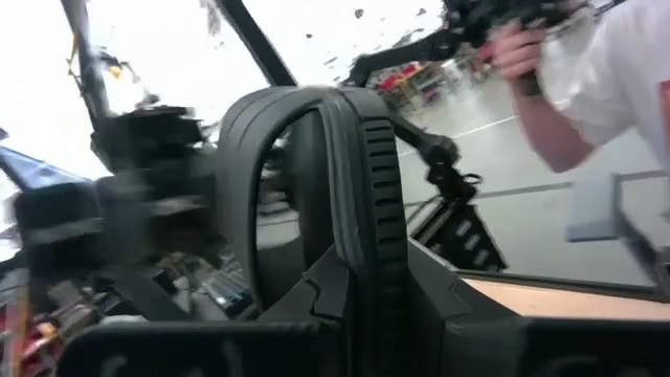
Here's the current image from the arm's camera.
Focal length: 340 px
what is distance of the spot at <426, 312> to the camera
Answer in a sentence. Answer: I'd estimate 2.7 in.
Tell me the distance between the camera and the spot at <245, 123>. Tell me briefly. Answer: 5.3 in, roughly.
How far does the spot at <444, 220> lie from the point of view of this shot? Tell me briefly. Answer: Somewhere near 31.5 in.
Depth of the spot at <392, 249> from the viewer? Tell me briefly. Answer: 3.3 in from the camera.
What distance separates the spot at <385, 264> from the camera? Tell me briefly. Answer: 3.2 in or so.
Estimate the camera's range to the spot at <311, 291>. Tell me briefly. Answer: Somewhere near 2.7 in.
Estimate depth: the spot at <130, 254>. Tell me briefly. Answer: 9.2 in or so.
Using depth, how far is the spot at <444, 220> from the spot at <245, 123>? Answer in a sentence. Answer: They're about 28.8 in apart.
